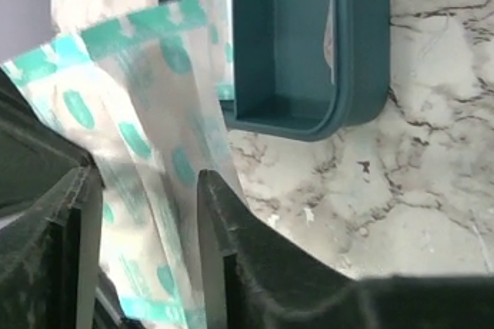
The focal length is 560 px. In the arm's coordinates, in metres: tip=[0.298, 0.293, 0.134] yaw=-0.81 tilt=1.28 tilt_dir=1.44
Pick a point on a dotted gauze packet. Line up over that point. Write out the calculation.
Dotted gauze packet: at (124, 87)
Going straight down, the gripper lands at: (156, 182)
Offset right in the picture: about 0.004 m
Offset up in the picture: about 0.026 m
Picture right, in the arm's axes = (cos(yaw), sin(yaw)) = (cos(-0.81), sin(-0.81)) = (0.689, -0.724)
Picture up, in the arm's axes = (-sin(yaw), cos(yaw)) = (0.724, 0.689)
Move = offset right * picture right + offset up * picture up = 0.004 * (0.689, -0.724) + 0.026 * (0.724, 0.689) = (0.022, 0.015) m
Target = tip + move = (0.298, 0.293) + (0.022, 0.015) = (0.320, 0.308) m
Distance to move = sqrt(0.022^2 + 0.015^2) = 0.027 m
Lined up to begin with (within 0.02 m)? 0.027 >= 0.02, so no
